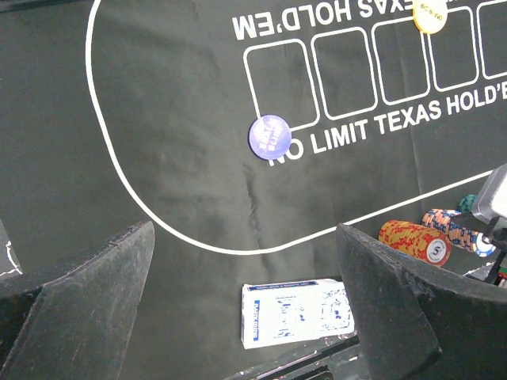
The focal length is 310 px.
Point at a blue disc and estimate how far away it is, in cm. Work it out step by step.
Position in the image: (270, 136)
Opposite edges: (270, 115), (270, 159)
Apparent size = 159 - 115 = 44 px
Actual size ~ 4.7 cm
Depth = focal length * actual size / apparent size = 310 * 4.7 / 44 = 33.1 cm
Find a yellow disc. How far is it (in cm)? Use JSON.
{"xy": [428, 25], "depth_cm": 37.0}
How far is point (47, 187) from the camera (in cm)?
28.6
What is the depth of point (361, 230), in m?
0.382
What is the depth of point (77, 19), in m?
0.276
